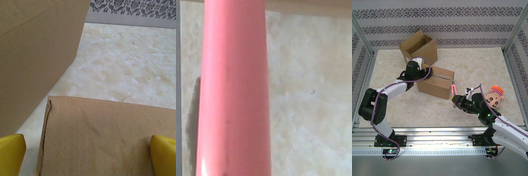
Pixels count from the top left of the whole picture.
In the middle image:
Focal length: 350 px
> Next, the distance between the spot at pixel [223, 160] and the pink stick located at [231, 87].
0.5 inches.
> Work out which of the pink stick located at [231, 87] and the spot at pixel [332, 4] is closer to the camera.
The pink stick located at [231, 87].
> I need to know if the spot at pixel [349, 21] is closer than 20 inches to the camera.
Yes.
